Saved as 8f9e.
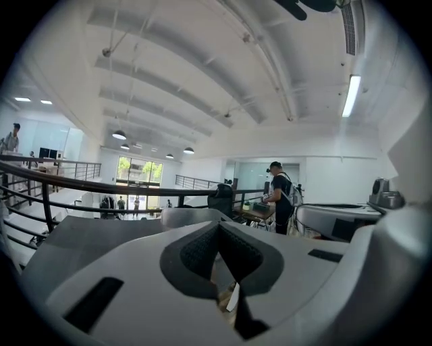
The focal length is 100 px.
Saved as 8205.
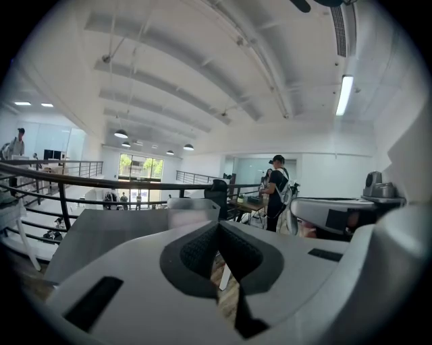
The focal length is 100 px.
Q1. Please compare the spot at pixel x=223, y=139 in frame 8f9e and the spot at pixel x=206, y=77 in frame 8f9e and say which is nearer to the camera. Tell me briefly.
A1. the spot at pixel x=206, y=77 in frame 8f9e

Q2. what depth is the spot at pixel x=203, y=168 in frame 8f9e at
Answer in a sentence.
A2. It's 5.90 m away.

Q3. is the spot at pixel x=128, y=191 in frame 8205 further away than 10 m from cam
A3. Nope

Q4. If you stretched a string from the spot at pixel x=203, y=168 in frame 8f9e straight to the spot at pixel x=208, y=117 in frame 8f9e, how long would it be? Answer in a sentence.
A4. My estimate is 2.85 m.

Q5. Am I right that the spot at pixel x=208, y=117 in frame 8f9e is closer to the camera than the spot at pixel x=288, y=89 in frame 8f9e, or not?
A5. Nope

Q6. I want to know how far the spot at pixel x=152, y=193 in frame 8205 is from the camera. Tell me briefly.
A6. About 6.92 m from the camera.

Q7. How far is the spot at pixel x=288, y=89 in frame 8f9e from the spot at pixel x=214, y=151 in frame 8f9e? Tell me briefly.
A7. Close to 4.15 m.

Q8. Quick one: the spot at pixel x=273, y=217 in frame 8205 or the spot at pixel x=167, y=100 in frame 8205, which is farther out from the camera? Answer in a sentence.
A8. The spot at pixel x=167, y=100 in frame 8205 is the farther one.

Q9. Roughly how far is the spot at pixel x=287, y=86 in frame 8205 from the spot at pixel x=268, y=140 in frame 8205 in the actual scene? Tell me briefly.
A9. roughly 2.08 m

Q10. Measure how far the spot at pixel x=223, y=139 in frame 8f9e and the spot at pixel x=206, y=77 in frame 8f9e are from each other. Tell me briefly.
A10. About 3.27 m, straight-line.

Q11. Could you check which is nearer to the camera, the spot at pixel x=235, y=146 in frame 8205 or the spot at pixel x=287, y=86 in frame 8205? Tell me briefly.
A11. Closer: the spot at pixel x=287, y=86 in frame 8205

